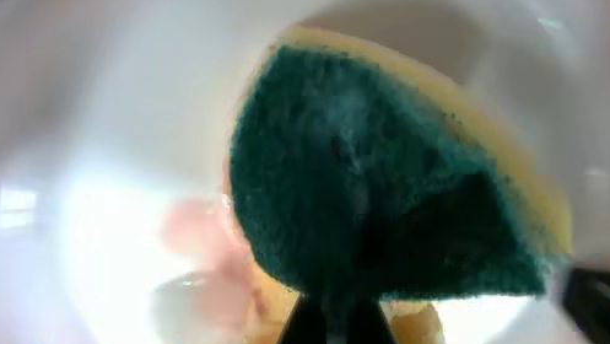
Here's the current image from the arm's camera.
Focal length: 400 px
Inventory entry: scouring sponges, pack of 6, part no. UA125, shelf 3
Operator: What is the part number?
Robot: UA125
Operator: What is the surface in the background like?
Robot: white, shiny and blurry
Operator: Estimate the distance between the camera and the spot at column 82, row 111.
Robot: 9.3 cm
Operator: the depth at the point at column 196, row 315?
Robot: 11.0 cm
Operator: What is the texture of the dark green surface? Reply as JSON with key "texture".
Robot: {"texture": "rough and fuzzy"}
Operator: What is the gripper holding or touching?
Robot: a green and yellow sponge
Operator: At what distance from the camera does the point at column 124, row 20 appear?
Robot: 8.7 cm
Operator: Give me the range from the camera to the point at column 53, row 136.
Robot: 9.3 cm
